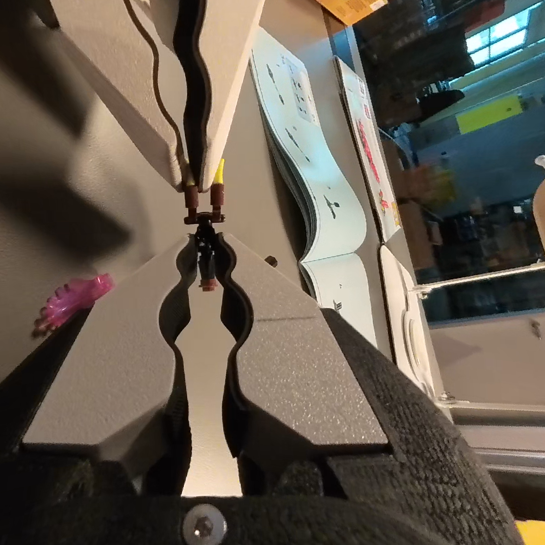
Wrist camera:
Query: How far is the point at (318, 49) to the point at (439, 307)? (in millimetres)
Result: approx. 4093 mm
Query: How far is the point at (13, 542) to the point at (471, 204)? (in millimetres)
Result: approx. 5247 mm
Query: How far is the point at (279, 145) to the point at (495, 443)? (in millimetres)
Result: approx. 4375 mm
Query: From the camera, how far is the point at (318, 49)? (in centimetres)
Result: approx. 43.7 cm
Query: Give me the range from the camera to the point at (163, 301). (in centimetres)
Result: approx. 9.3 cm
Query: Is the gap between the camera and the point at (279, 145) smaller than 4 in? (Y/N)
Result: N
